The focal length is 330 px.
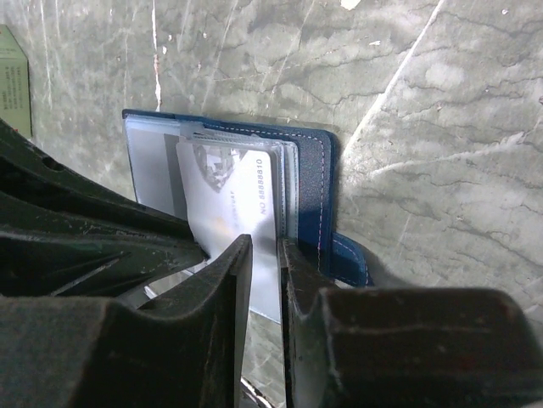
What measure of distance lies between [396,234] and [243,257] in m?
0.06

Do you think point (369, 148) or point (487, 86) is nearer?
point (487, 86)

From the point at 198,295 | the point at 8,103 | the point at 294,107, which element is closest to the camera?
the point at 198,295

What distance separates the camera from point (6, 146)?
140mm

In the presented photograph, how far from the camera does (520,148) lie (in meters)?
0.09

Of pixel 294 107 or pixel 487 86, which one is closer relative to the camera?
pixel 487 86

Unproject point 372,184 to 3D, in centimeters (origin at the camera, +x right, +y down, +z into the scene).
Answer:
(3.4, -0.6, 12.1)

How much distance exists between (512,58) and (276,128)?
0.08 m

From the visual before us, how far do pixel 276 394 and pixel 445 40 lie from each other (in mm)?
205

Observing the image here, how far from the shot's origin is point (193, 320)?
0.05 m

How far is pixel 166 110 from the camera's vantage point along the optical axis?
0.19 m

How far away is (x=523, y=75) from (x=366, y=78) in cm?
4.3

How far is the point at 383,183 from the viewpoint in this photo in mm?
118

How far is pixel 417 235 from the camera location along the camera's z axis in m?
0.12

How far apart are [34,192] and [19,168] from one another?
0.01 meters

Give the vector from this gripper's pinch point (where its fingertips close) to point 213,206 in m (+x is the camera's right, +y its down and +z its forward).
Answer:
(-0.028, -0.014, 0.013)

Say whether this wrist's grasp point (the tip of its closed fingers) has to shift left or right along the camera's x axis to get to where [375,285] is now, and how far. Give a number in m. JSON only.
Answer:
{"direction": "right", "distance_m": 0.042}

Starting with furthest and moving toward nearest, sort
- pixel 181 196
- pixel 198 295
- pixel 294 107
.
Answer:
pixel 181 196 > pixel 294 107 > pixel 198 295

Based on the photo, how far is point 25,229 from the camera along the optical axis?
0.13 metres

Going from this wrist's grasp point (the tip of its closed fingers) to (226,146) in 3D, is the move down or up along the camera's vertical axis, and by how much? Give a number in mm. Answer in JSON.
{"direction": "up", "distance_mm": 41}

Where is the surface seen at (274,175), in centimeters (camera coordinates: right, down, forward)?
(-0.1, -1.1, 13.8)

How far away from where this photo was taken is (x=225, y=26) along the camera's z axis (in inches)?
5.70

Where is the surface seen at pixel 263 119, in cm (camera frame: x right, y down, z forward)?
(-0.6, -3.6, 14.6)

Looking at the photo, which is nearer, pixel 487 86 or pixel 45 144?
pixel 487 86

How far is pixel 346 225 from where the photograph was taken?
13.3cm

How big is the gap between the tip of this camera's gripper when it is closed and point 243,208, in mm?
19

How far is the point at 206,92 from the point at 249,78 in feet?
0.10
